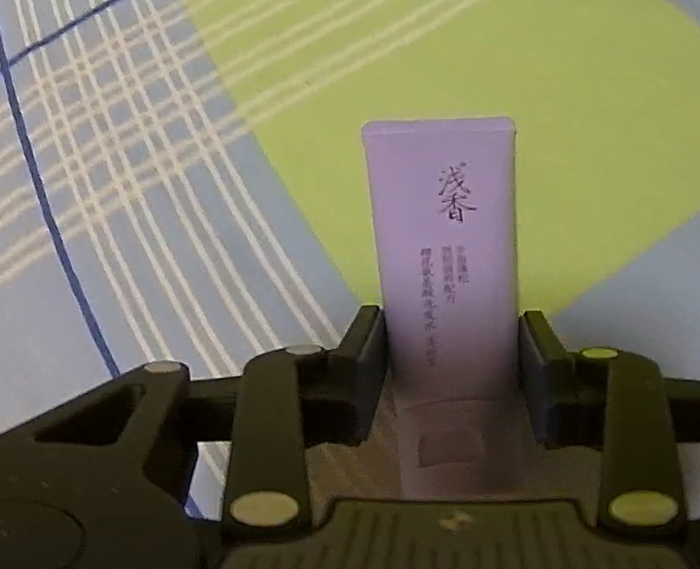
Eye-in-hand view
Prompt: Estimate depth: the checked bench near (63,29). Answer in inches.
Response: 8

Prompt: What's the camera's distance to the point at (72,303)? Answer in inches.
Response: 7

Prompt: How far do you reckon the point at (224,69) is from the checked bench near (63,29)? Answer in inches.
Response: 3

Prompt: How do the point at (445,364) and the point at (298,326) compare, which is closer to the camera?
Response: point at (445,364)

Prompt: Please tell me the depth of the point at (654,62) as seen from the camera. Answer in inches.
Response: 7

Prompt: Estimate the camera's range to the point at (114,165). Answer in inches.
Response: 8

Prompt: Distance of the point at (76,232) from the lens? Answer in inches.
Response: 8

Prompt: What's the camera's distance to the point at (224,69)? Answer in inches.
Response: 8

